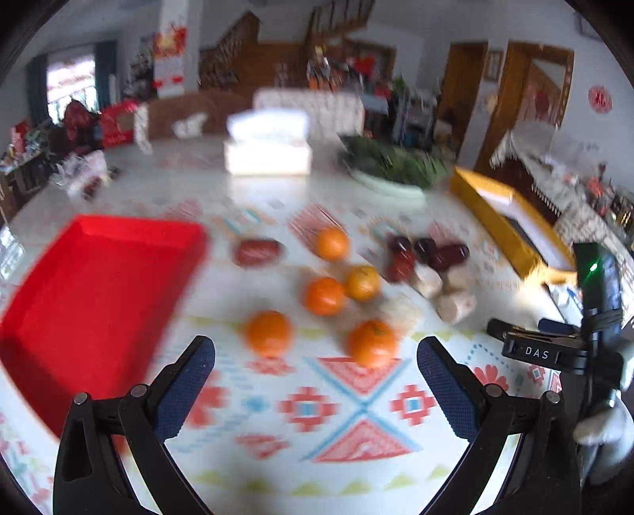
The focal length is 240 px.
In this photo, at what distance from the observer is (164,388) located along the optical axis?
0.208ft

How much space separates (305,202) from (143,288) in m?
0.24

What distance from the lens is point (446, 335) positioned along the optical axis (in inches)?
7.88

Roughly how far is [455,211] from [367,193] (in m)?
0.17

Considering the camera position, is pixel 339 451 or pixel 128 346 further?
pixel 128 346

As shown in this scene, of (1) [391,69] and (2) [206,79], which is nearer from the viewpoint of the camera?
(2) [206,79]

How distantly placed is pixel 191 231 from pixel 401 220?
0.28 metres

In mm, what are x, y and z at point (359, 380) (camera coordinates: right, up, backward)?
(32, -85, -166)

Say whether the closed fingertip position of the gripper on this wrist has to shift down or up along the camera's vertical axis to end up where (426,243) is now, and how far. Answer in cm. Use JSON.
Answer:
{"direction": "up", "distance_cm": 6.2}

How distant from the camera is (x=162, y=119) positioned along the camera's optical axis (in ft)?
2.18

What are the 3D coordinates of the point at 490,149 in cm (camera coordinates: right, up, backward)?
(191.2, 129.1, -193.8)

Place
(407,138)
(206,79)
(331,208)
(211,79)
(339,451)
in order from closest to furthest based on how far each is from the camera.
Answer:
(339,451) < (331,208) < (206,79) < (211,79) < (407,138)

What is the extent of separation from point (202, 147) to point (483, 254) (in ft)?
2.05

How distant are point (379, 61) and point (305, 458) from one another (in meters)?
5.21

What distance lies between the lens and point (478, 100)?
1.94m

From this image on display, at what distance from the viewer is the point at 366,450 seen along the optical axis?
0.417ft

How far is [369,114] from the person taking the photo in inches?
111.47

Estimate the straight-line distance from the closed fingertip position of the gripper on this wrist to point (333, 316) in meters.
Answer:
0.08

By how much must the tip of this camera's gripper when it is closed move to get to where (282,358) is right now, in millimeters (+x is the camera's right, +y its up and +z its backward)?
(-25, -34, -42)

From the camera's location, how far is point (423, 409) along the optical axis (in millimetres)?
149

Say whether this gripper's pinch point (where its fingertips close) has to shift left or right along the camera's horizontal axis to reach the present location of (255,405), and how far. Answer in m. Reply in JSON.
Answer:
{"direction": "left", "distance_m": 0.041}

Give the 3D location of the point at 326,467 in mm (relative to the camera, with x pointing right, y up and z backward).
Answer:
(7, -128, -117)

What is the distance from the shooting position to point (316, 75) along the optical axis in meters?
2.00

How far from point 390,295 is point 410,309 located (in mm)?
54

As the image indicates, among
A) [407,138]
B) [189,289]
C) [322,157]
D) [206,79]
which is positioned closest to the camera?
[189,289]

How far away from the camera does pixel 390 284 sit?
240mm
